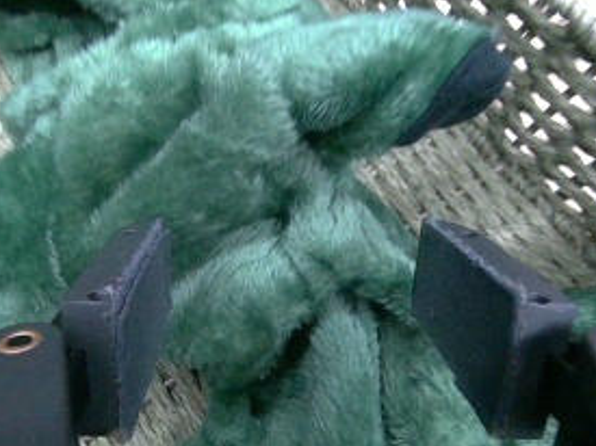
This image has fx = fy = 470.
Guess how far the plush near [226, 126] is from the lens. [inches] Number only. 4.4
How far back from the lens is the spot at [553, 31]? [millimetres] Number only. 143
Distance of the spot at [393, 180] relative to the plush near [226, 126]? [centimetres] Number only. 9.0
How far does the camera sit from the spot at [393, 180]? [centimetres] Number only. 18.5
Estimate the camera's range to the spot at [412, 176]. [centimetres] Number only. 18.6
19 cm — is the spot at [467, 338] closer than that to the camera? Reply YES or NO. YES
